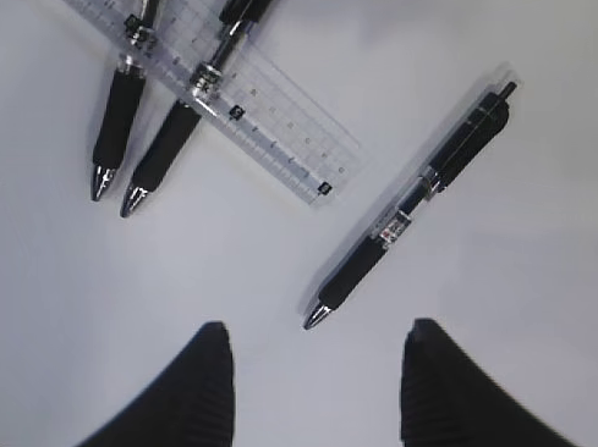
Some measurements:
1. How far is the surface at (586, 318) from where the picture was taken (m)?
About 0.316m
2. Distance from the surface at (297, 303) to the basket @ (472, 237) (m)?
I can't spot any basket.
